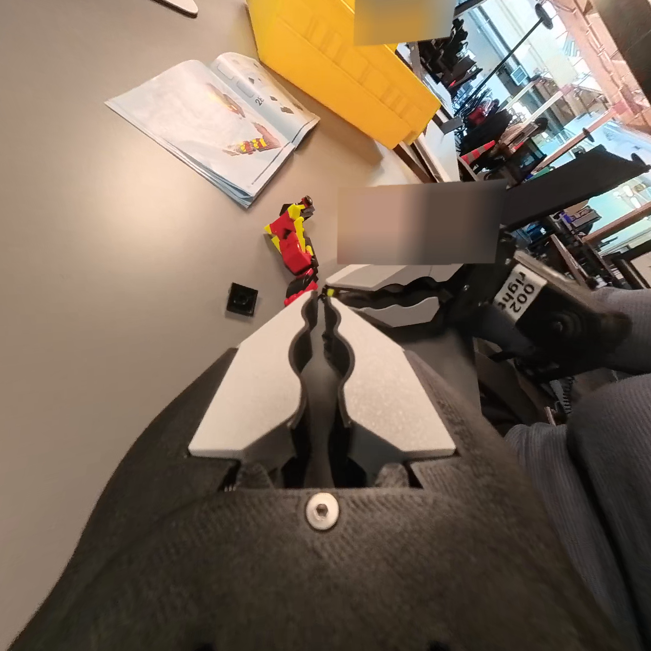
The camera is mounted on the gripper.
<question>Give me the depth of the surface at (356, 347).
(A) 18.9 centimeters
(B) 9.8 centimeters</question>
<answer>B</answer>
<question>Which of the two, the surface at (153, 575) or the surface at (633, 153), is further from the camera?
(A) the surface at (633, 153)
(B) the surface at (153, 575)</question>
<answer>A</answer>
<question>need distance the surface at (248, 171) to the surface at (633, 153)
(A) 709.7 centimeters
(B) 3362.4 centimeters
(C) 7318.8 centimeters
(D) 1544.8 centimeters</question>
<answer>A</answer>
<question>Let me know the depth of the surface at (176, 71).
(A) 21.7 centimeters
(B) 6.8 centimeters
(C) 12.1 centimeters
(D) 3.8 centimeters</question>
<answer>A</answer>
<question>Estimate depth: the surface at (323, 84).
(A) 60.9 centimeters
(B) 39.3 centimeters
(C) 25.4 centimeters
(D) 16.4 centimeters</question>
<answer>B</answer>
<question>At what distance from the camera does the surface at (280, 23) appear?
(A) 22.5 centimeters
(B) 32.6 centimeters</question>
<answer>B</answer>
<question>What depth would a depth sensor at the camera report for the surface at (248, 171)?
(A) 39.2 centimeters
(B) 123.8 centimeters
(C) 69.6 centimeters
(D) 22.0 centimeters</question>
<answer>D</answer>
